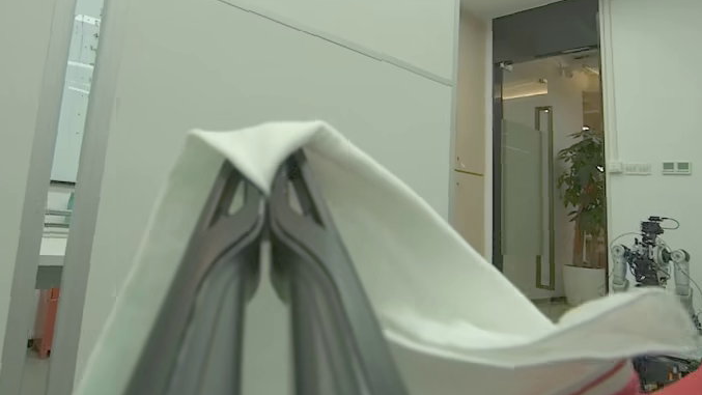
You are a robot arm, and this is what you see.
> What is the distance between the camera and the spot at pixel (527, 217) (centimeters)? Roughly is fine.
approximately 425 centimeters
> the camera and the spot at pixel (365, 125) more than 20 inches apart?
yes
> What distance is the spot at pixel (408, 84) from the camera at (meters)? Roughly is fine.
approximately 1.34 meters
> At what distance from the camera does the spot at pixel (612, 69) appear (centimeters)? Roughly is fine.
approximately 369 centimeters
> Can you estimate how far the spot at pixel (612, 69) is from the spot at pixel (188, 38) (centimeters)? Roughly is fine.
approximately 354 centimeters
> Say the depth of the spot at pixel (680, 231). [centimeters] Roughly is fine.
approximately 346 centimeters
